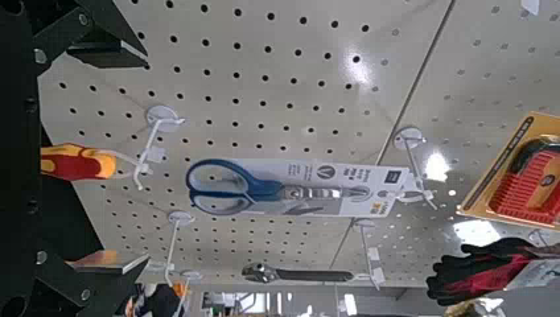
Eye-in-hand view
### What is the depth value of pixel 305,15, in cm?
Roughly 25.1 centimetres

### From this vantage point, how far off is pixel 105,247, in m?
Roughly 0.473 metres

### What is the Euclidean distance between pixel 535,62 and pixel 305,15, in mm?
Roughly 239 millimetres

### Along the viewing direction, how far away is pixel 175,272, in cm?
Roughly 53.4 centimetres

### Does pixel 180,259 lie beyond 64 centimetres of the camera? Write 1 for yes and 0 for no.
0

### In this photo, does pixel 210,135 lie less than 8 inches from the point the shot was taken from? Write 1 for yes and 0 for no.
0

